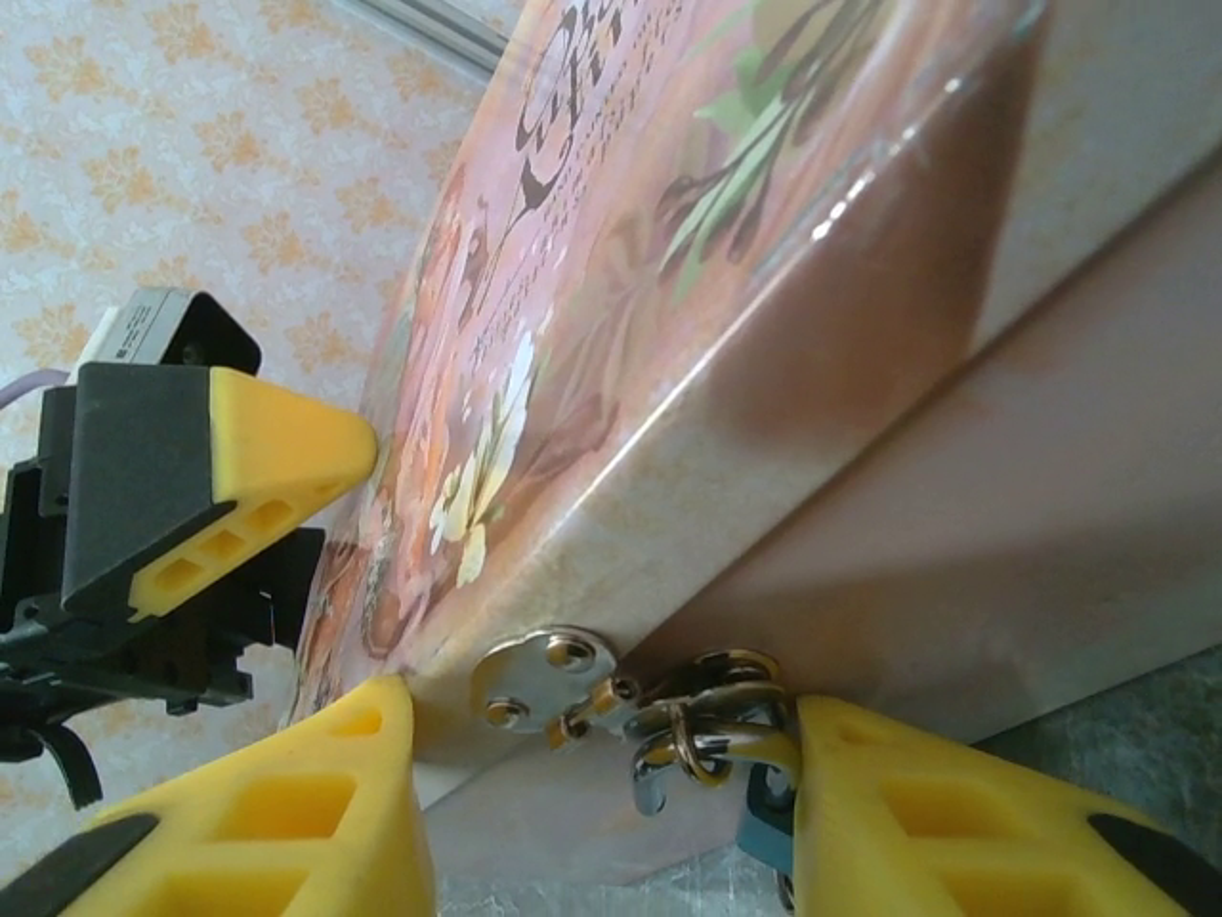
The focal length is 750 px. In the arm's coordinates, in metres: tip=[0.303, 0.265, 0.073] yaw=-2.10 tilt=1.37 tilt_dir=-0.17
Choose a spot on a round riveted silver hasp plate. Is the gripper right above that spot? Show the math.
Round riveted silver hasp plate: at (535, 684)
Where the gripper would land: (621, 733)
Error right in the image ≈ 0.002 m
Error up in the image ≈ 0.003 m
Image right, in the arm's axes = (cos(yaw), sin(yaw)) = (cos(-2.10), sin(-2.10)) = (-0.505, -0.863)
Image up, in the arm's axes = (-sin(yaw), cos(yaw)) = (0.863, -0.505)
Move = error right × image right + error up × image up = 0.002 × (-0.505, -0.863) + 0.003 × (0.863, -0.505) = (0.002, -0.003) m
Target = tip + move = (0.303, 0.265) + (0.002, -0.003) = (0.305, 0.262) m
Distance to move = √(0.002² + (-0.003)²) = 0.004 m
Lined up (within 0.02 m)? 0.004 < 0.02, so yes
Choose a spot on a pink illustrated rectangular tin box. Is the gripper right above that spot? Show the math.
Pink illustrated rectangular tin box: at (764, 249)
Where the gripper would land: (621, 733)
Error right in the image ≈ 0.057 m
Error up in the image ≈ 0.015 m
Image right, in the arm's axes = (cos(yaw), sin(yaw)) = (cos(-2.10), sin(-2.10)) = (-0.505, -0.863)
Image up, in the arm's axes = (-sin(yaw), cos(yaw)) = (0.863, -0.505)
Move = error right × image right + error up × image up = 0.057 × (-0.505, -0.863) + 0.015 × (0.863, -0.505) = (-0.016, -0.057) m
Target = tip + move = (0.303, 0.265) + (-0.016, -0.057) = (0.287, 0.208) m
Distance to move = √((-0.016)² + (-0.057)²) = 0.059 m
Lined up (within 0.02 m)? 0.059 ≥ 0.02, so no
